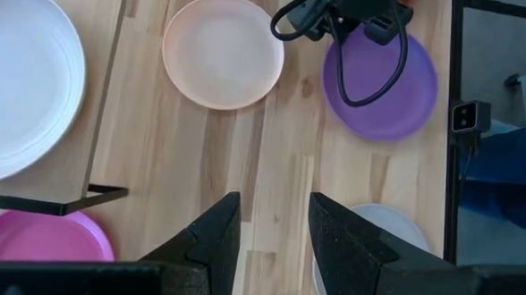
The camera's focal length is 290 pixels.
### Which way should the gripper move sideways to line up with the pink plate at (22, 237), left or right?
left

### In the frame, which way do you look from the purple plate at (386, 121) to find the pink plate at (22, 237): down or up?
down

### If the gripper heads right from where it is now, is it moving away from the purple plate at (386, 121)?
no

